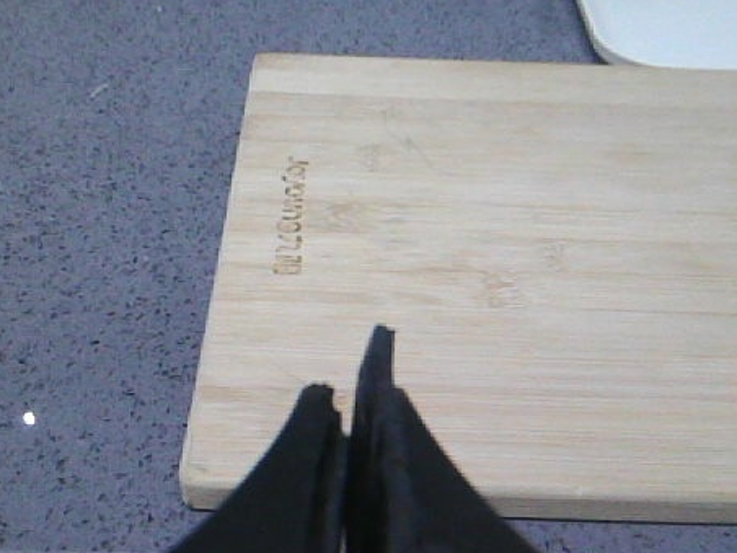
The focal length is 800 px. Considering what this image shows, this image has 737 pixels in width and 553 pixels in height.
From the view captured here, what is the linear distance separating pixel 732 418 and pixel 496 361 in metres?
0.077

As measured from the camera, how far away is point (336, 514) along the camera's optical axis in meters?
0.100

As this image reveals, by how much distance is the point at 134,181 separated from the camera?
0.353 m

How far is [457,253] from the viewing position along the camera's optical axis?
308 mm

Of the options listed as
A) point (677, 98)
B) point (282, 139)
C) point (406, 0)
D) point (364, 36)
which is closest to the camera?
point (282, 139)

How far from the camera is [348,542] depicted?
0.115 metres

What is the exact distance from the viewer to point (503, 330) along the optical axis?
282 millimetres

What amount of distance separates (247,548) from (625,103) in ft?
1.163

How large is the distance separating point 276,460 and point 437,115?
0.294m

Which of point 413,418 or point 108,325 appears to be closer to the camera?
point 413,418

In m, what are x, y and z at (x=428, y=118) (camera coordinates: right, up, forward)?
(0.027, 0.073, 0.368)

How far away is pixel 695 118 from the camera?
379 mm

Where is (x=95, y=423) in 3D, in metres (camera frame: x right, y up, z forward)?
(-0.091, -0.049, 0.267)

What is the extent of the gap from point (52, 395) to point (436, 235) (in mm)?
151

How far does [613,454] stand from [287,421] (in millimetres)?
168

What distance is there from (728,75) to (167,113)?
11.04 inches

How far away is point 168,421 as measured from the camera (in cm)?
26.9

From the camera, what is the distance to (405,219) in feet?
1.050

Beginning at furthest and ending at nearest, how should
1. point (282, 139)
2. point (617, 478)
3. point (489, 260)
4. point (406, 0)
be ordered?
point (406, 0) > point (282, 139) > point (489, 260) > point (617, 478)

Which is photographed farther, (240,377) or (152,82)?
(152,82)

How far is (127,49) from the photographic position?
429 millimetres

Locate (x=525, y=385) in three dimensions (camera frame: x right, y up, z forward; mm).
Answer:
(52, -36, 266)

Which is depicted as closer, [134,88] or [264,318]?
[264,318]
